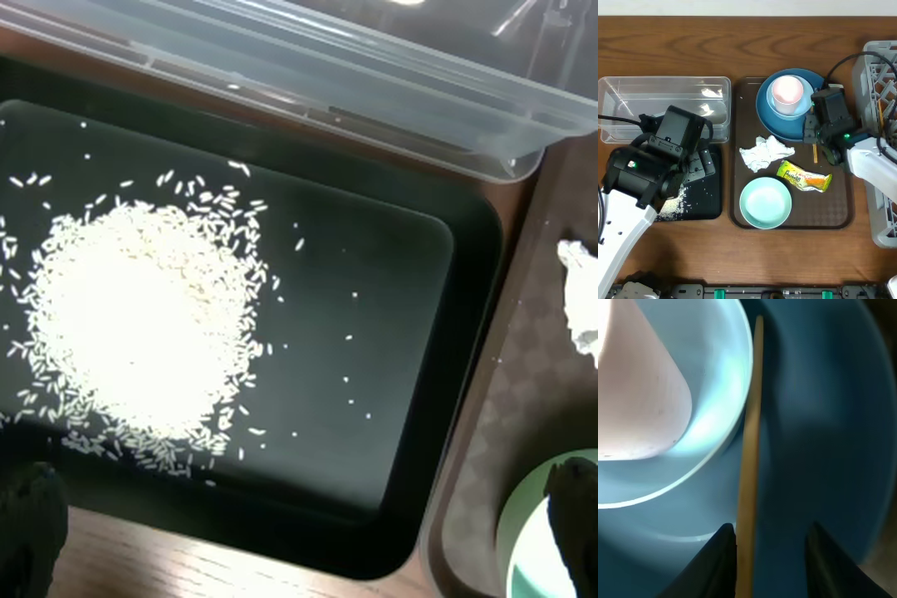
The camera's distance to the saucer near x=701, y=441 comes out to 15 cm.
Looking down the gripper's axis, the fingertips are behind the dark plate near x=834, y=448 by 5 cm.
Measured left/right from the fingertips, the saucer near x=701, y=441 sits 3 cm to the left.
